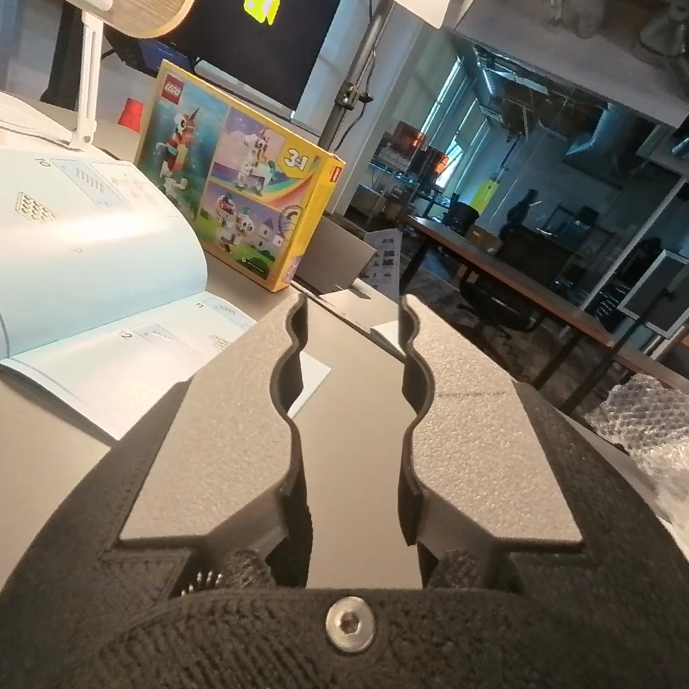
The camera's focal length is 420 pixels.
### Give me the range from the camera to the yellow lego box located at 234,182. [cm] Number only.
39.9

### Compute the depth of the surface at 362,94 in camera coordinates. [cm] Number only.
66.7

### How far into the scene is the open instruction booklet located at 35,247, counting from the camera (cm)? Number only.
22.2

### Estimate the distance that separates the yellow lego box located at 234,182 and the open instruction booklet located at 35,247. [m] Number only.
0.214

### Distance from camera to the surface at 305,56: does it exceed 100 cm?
Yes.

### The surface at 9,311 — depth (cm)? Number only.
20.3

